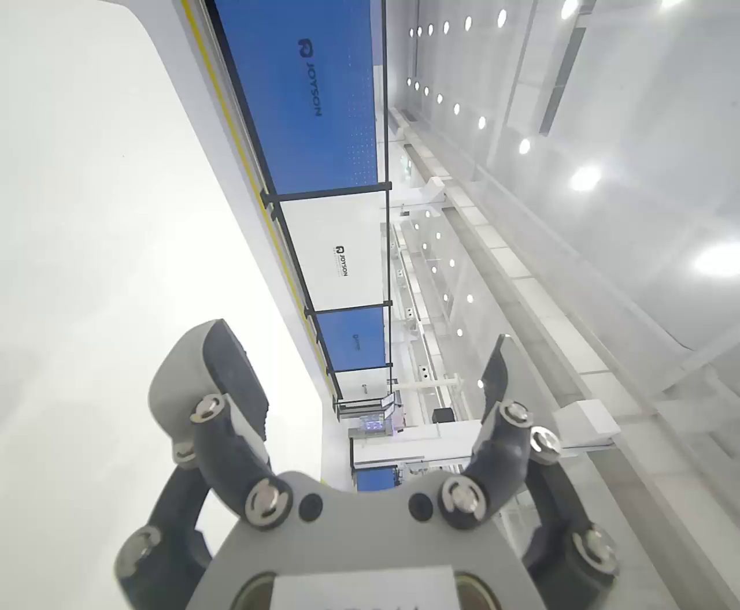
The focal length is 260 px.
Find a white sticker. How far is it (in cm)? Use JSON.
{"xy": [414, 587], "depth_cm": 4.5}
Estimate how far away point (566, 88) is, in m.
2.56
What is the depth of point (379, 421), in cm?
396.9
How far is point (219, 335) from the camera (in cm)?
9.7
